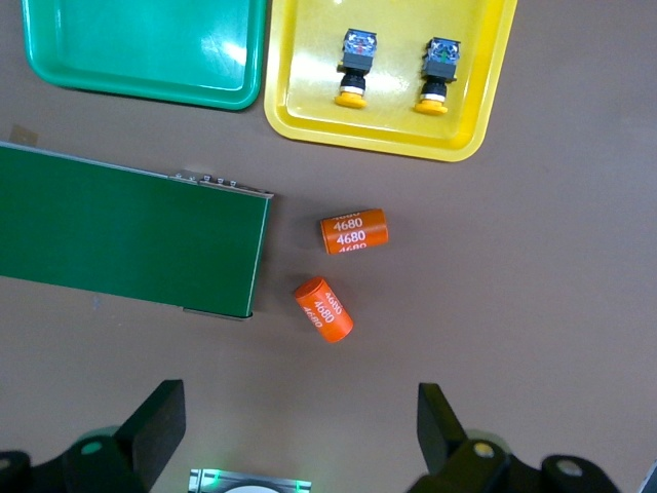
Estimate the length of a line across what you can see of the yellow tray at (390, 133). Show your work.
Physical span ≈ 26.9 cm
Opposite edges: (266, 81), (498, 81)
Span in pixels = 498 - 266 = 232 px
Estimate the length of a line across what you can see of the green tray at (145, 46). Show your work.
Physical span ≈ 25.6 cm
Opposite edges: (26, 55), (262, 55)
Span in pixels = 262 - 26 = 236 px
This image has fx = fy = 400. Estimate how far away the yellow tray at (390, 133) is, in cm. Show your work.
Distance = focal length * physical span / span in pixels = 400 * 26.9 / 232 = 46.4 cm
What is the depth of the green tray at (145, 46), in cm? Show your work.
Distance = focal length * physical span / span in pixels = 400 * 25.6 / 236 = 43.4 cm
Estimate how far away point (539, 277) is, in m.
0.567
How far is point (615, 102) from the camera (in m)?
0.500
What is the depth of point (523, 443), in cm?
65.5
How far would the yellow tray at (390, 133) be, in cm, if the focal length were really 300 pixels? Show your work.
Distance = focal length * physical span / span in pixels = 300 * 26.9 / 232 = 34.8 cm
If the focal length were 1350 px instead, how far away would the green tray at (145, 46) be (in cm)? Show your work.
Distance = focal length * physical span / span in pixels = 1350 * 25.6 / 236 = 146.4 cm
